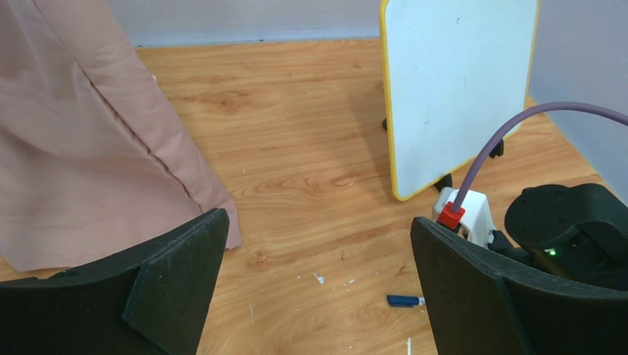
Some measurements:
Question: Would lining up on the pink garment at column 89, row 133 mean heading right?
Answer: nope

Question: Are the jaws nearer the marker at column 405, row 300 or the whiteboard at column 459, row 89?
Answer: marker

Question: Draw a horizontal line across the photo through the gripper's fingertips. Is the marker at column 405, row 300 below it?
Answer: yep

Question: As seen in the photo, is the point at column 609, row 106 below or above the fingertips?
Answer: above

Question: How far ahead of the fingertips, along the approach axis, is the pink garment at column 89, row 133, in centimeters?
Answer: 13.6

